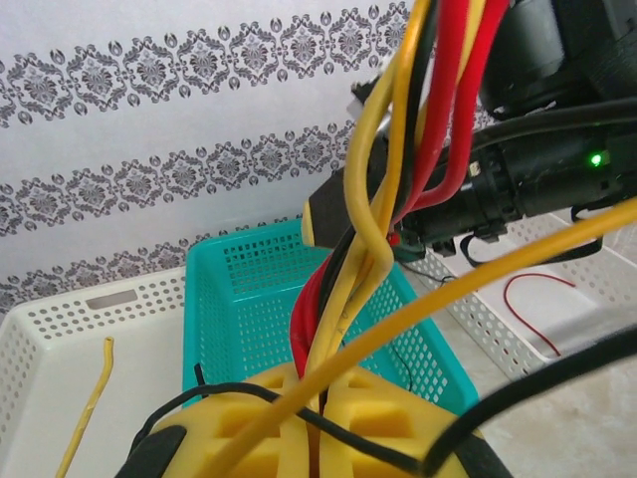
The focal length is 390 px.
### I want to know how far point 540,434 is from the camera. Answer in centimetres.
Roughly 41.4 cm

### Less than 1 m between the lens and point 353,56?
Yes

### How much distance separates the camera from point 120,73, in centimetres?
Roughly 43.7 cm

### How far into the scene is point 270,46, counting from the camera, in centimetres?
Roughly 46.0 cm

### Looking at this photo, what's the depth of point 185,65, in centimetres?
Roughly 45.0 cm

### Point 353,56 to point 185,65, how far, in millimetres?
Roughly 205 mm

